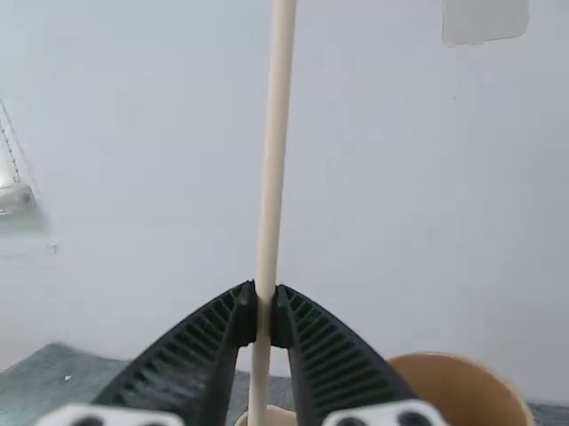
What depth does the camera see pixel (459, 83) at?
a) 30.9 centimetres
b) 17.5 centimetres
a) 30.9 centimetres
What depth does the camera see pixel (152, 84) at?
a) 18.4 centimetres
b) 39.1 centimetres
b) 39.1 centimetres
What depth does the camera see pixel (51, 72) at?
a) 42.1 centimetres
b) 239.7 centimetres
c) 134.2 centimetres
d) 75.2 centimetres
a) 42.1 centimetres
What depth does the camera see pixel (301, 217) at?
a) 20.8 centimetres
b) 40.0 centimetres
b) 40.0 centimetres
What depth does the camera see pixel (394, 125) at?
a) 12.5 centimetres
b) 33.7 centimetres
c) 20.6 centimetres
b) 33.7 centimetres
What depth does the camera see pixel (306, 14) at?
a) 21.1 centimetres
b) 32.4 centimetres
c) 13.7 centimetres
b) 32.4 centimetres
